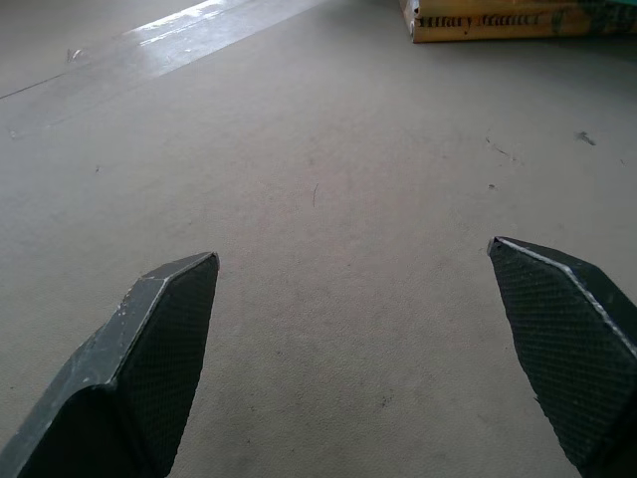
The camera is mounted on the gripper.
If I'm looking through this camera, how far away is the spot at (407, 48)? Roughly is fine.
21 cm or so.
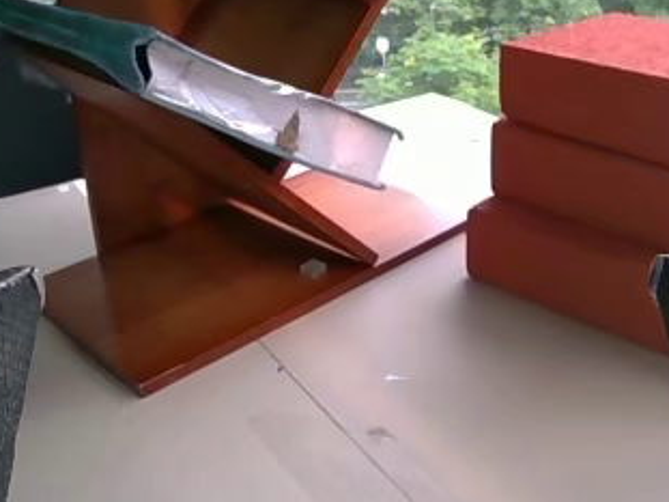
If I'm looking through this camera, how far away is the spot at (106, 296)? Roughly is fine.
55 cm or so.
